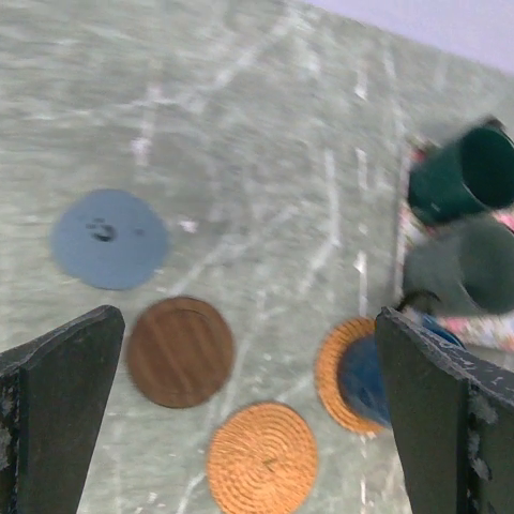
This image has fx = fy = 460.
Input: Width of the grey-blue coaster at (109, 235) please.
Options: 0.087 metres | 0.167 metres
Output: 0.087 metres
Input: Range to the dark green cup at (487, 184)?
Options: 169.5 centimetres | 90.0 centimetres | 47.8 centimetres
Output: 47.8 centimetres
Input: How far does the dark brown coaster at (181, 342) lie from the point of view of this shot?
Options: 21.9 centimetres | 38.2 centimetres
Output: 38.2 centimetres
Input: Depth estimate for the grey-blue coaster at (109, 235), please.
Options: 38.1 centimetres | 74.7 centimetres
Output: 38.1 centimetres
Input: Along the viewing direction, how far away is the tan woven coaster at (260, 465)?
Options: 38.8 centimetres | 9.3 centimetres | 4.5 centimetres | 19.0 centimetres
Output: 38.8 centimetres
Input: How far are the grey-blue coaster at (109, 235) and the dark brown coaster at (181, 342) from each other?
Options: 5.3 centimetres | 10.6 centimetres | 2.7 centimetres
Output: 10.6 centimetres
